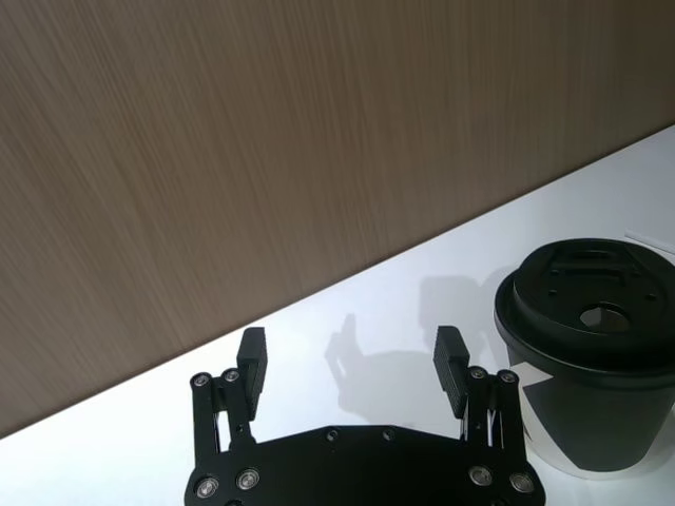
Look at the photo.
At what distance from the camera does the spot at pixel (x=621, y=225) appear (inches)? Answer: 16.3
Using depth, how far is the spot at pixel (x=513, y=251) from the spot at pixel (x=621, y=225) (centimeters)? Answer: 11.4
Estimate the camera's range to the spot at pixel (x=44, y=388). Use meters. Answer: 0.338
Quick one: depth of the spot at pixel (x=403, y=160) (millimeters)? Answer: 413
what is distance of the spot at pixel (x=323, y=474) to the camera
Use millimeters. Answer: 109
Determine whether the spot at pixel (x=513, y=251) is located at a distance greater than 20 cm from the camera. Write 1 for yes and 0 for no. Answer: 1
